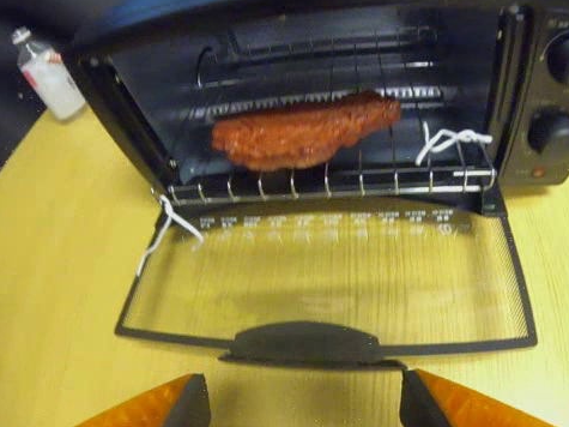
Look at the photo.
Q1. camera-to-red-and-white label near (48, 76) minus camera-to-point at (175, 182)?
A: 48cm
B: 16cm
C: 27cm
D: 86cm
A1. B

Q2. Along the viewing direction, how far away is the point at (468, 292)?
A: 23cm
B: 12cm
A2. A

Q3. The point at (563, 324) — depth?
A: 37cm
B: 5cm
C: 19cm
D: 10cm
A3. C

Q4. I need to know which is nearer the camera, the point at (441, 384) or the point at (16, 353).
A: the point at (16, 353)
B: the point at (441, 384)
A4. B

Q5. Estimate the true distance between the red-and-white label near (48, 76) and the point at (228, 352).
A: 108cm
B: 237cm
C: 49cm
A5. C

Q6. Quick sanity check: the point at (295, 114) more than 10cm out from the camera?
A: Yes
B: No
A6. A

